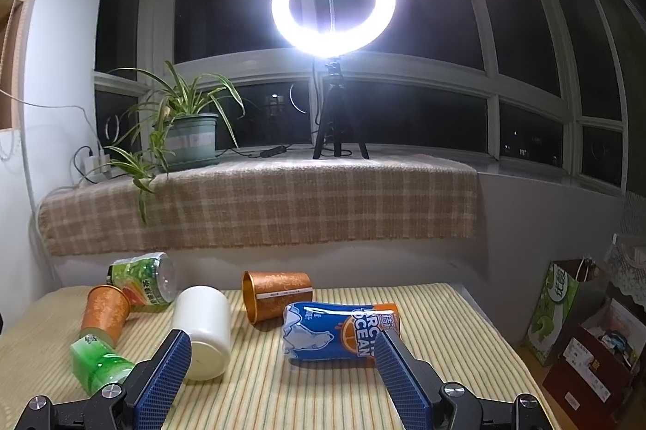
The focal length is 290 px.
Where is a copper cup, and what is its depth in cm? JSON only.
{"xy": [266, 292], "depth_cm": 35.0}
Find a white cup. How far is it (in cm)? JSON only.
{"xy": [202, 313], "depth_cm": 28.7}
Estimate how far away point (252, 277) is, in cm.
35.3
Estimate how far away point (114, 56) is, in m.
0.857
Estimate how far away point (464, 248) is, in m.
0.460
